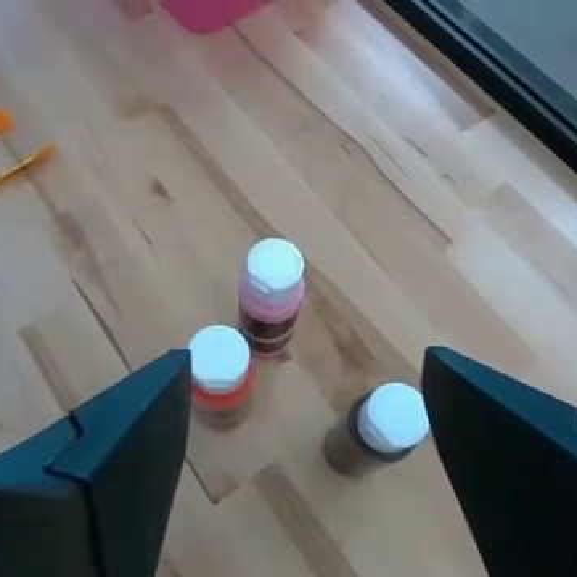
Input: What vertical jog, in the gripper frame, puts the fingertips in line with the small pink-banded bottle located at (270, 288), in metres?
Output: 0.030 m down
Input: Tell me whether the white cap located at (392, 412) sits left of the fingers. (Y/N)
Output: N
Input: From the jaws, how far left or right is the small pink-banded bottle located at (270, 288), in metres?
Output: 0.011 m to the left
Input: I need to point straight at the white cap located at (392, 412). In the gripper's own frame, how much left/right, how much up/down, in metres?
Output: 0.040 m to the right, 0.071 m down
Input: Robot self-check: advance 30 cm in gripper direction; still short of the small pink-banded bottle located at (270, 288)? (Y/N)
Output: N
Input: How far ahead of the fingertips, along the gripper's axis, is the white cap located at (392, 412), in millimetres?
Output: 89 mm
